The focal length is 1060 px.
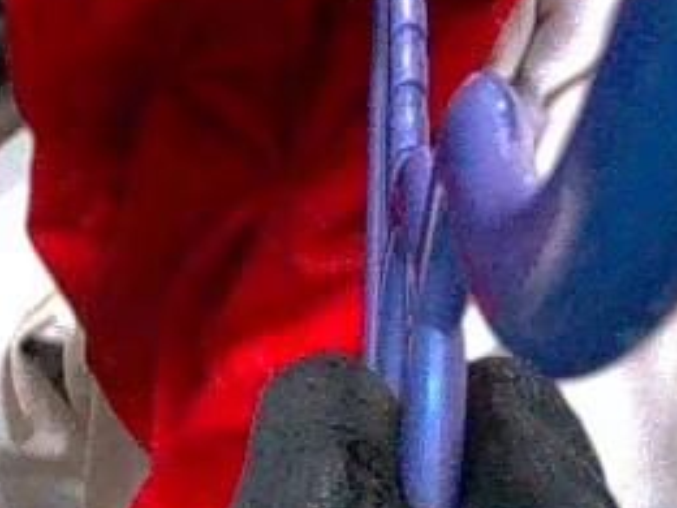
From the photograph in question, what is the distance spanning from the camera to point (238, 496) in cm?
7.2

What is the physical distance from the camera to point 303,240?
11.57 inches

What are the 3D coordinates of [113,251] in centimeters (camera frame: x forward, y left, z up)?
(33.4, 7.2, 0.1)

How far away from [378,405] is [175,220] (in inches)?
9.81

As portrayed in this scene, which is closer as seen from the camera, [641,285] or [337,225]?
[641,285]

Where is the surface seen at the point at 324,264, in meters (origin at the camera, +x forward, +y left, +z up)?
(0.289, 0.004, -0.003)

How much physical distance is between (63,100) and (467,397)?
250 millimetres

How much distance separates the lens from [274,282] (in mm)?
296

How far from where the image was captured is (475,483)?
7.5 centimetres

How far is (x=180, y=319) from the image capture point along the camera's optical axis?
323 millimetres

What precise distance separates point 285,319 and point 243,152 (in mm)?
52

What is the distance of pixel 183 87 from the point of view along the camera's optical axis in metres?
0.305

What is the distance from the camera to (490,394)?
0.270ft

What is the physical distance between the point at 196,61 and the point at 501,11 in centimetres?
8.7

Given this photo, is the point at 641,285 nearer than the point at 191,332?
Yes

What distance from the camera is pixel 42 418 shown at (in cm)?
54.0

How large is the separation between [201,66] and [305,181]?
0.143 ft

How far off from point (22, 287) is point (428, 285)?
465 millimetres

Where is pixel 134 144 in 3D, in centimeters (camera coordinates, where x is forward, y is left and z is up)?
(32.1, 6.2, 3.3)

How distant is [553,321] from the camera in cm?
5.7
